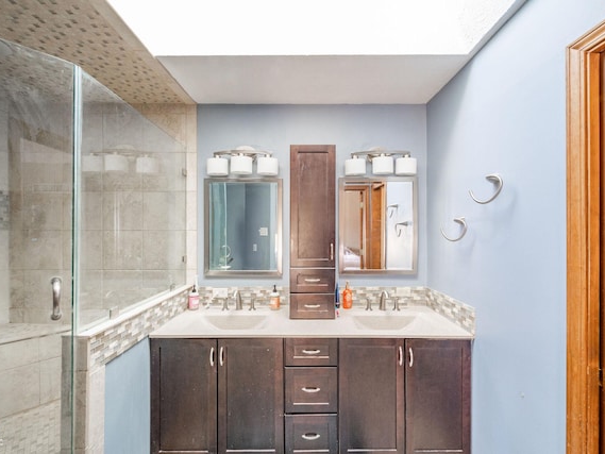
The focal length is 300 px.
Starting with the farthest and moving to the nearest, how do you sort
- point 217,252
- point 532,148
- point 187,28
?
point 217,252, point 187,28, point 532,148

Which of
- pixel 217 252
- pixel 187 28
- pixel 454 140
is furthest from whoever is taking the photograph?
pixel 217 252

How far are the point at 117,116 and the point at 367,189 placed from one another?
1640 millimetres

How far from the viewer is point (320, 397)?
1666 mm

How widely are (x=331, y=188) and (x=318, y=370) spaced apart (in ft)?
3.61

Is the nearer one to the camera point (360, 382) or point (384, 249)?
point (360, 382)

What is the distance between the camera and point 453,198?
1865 millimetres

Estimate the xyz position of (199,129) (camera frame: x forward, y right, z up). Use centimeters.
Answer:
(222, -78, 74)

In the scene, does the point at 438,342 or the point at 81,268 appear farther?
the point at 438,342

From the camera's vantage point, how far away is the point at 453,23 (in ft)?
5.22

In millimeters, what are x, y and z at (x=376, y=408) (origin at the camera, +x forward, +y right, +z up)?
(1658, 409, -1007)

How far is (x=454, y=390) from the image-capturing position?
1.67m

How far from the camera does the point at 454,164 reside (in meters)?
1.85

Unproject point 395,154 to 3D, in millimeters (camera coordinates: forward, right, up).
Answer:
(2233, 684, 537)

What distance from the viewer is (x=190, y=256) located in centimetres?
221

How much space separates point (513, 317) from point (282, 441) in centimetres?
134

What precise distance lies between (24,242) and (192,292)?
3.30 ft

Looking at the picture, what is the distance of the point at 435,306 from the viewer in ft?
6.93

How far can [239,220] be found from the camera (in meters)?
2.20

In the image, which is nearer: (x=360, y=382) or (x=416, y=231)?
(x=360, y=382)

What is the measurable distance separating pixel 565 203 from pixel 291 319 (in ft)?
4.95

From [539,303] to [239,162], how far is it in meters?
1.81

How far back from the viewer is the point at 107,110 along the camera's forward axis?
145cm
